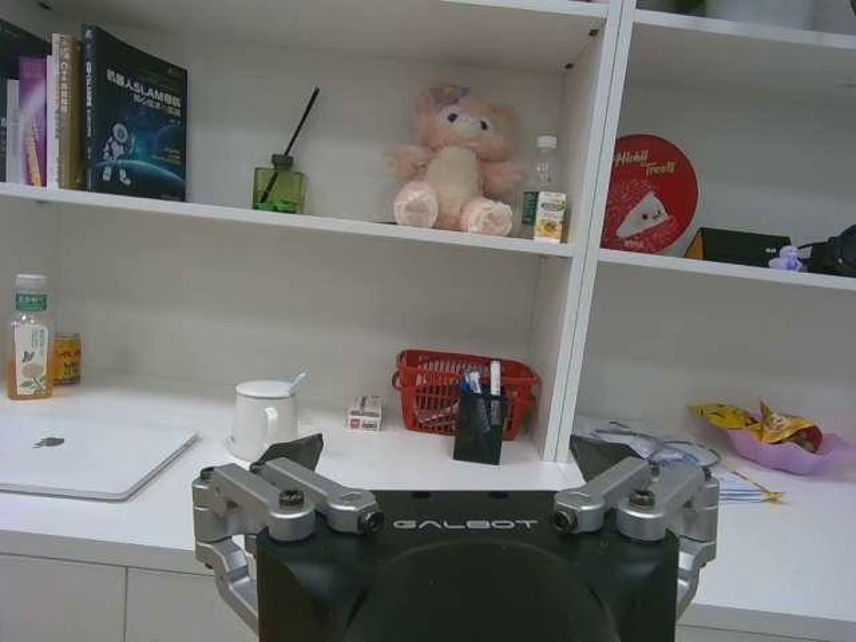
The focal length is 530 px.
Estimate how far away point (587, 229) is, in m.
0.784
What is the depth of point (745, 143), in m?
0.991
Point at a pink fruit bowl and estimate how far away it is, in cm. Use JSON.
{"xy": [789, 458], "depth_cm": 87.8}
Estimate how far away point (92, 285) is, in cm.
104.2
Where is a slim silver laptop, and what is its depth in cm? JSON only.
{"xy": [67, 458], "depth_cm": 63.9}
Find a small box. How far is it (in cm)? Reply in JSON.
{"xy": [364, 413], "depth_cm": 90.4}
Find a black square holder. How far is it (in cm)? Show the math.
Location: (483, 413)
Opposite edges: (476, 462), (485, 392)
Size in pixels = √((485 - 476)² + (462 - 392)²) = 71 px
True size ≈ 11.0 cm
Distance from the camera = focal length × true size / size in pixels = 530 × 11.0 / 71 = 82.1 cm
